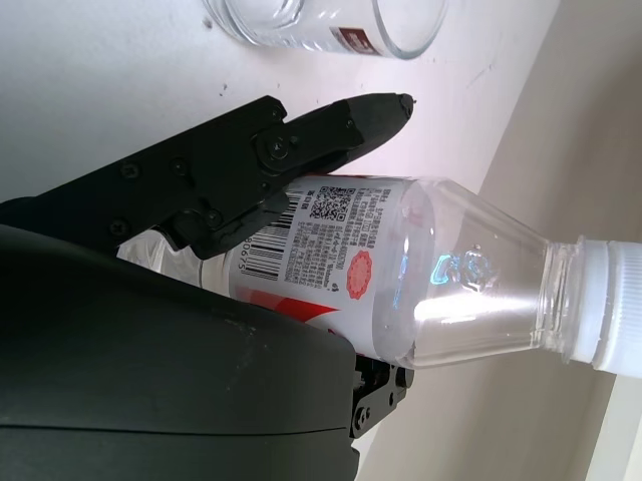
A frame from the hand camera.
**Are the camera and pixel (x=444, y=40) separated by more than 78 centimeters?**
Nope

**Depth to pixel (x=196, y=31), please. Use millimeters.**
165 millimeters or so.

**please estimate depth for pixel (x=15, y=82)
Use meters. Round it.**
I'd estimate 0.12 meters.

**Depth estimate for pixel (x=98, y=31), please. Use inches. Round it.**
I'd say 5 inches.

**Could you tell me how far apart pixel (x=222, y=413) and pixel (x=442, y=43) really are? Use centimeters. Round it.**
~39 centimeters

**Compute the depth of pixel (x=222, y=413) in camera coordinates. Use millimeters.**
Estimated at 64 millimeters.

